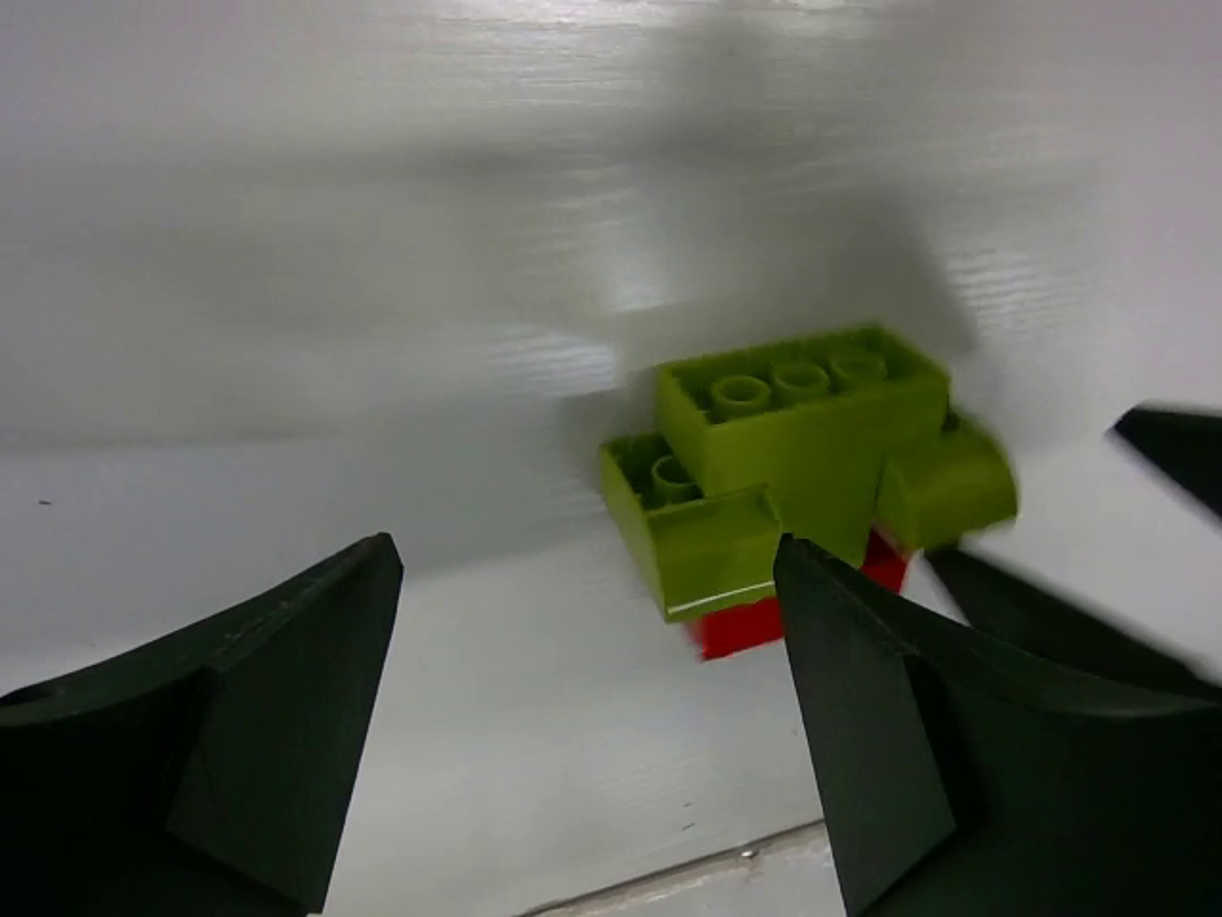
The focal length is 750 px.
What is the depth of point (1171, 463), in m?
0.196
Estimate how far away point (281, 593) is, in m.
0.112
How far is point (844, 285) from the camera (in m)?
0.189
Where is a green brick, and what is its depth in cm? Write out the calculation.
Location: (948, 486)
Edge pixels: (878, 507), (1004, 456)
Size in the image = √((1004 − 878)² + (507 − 456)²) = 136 px
True size ≈ 3.1 cm
Distance = focal length × true size ÷ size in the image = 750 × 3.1 ÷ 136 = 17.1 cm
